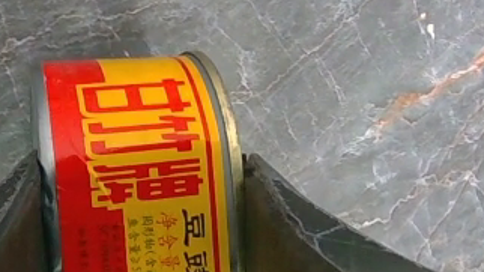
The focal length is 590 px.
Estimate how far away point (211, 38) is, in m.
0.201
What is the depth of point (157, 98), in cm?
13.7
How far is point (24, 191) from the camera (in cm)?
11.6
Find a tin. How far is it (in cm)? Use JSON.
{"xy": [136, 134], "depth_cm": 13.1}
